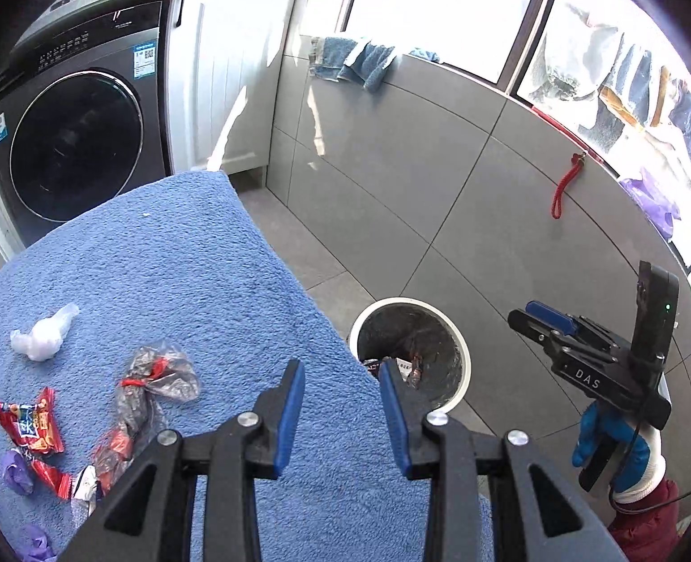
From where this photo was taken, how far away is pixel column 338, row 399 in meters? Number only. 0.198
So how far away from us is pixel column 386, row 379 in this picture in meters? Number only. 0.100
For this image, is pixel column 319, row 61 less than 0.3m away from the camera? No
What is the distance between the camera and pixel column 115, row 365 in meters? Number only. 0.162
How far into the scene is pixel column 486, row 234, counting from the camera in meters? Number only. 0.505
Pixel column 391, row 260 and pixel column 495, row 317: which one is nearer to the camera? pixel column 495, row 317
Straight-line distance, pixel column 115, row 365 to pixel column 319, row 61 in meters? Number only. 0.832
